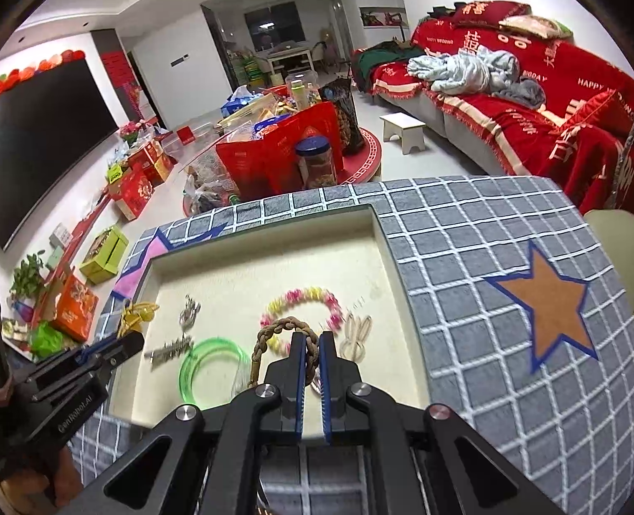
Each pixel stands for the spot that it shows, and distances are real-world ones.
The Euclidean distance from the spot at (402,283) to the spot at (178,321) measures 0.237 m.
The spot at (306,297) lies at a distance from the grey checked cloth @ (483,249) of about 0.198 m.
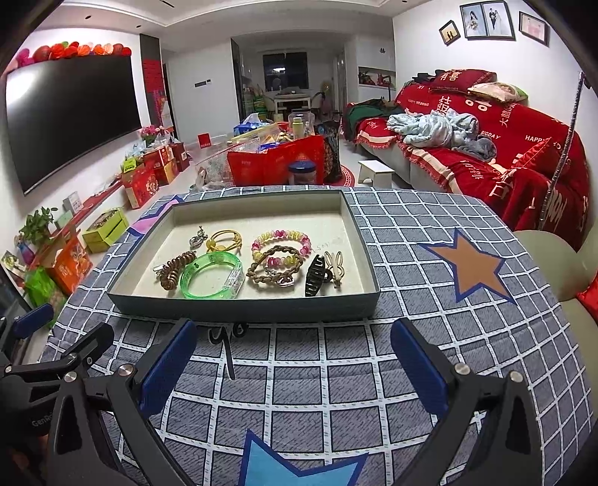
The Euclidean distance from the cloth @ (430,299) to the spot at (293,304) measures 0.148 m.
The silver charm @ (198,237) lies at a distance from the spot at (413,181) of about 1.467 m.
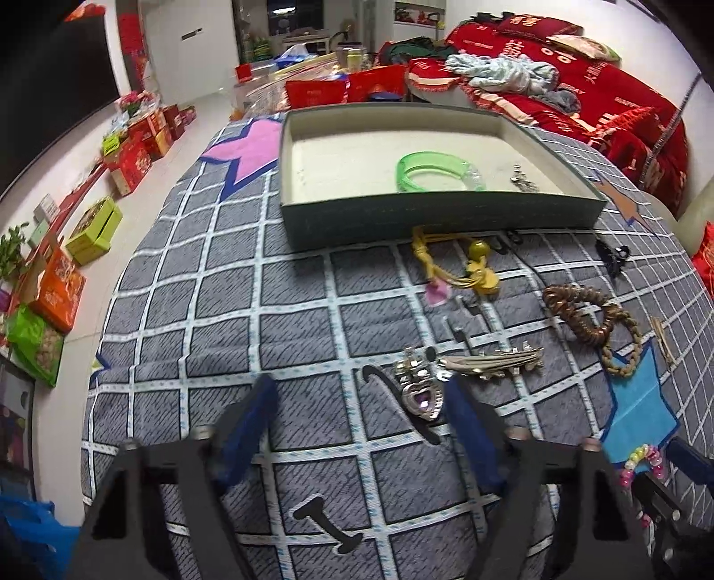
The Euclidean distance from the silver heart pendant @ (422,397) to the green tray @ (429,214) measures 0.107 m.
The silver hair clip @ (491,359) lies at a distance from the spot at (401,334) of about 0.048 m.
